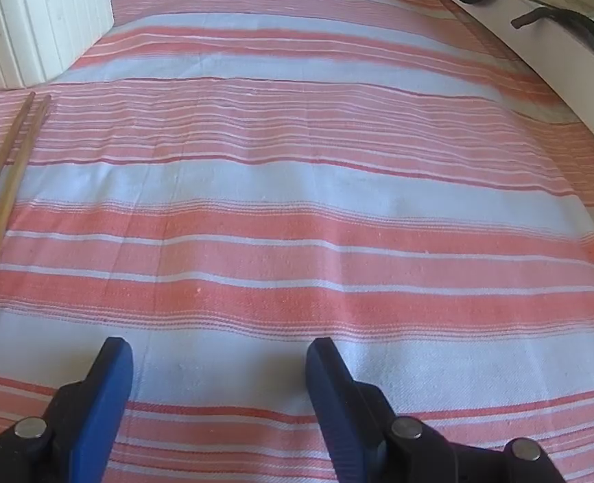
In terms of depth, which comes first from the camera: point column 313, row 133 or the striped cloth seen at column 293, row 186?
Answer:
The striped cloth seen at column 293, row 186
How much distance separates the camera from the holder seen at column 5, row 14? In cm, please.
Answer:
Approximately 18.0 centimetres
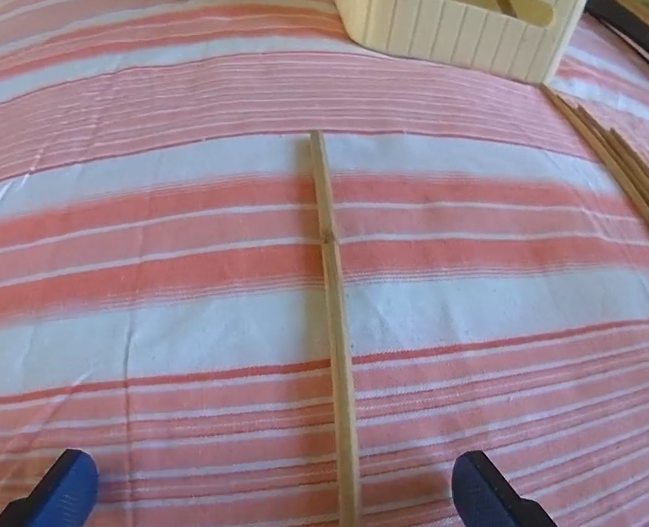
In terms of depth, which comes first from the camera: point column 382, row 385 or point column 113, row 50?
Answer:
Point column 382, row 385
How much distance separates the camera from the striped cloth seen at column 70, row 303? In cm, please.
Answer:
Approximately 12.5 centimetres
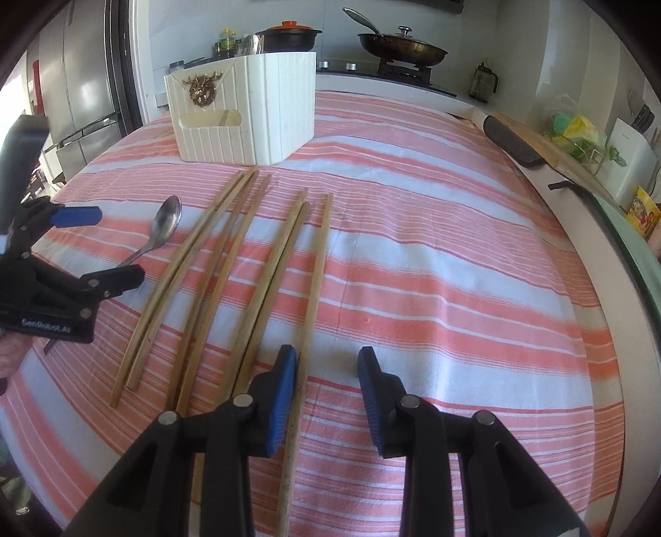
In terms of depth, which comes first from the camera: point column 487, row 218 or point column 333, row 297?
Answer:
Point column 333, row 297
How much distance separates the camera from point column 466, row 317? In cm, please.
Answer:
Approximately 14.3 centimetres
